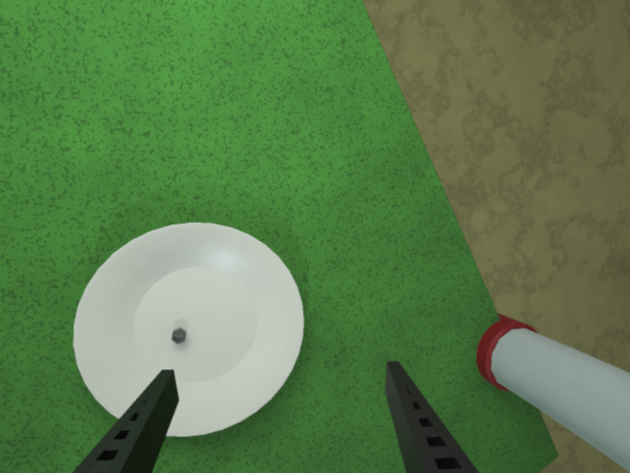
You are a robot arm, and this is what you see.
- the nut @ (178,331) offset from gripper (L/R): Left: 11.4cm.
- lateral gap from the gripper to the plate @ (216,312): Left: 8.2cm.
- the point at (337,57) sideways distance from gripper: Right: 4.5cm.
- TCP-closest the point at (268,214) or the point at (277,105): The point at (268,214).
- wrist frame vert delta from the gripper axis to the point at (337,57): Up: 13.4cm.
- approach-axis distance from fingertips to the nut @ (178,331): 20.6cm.
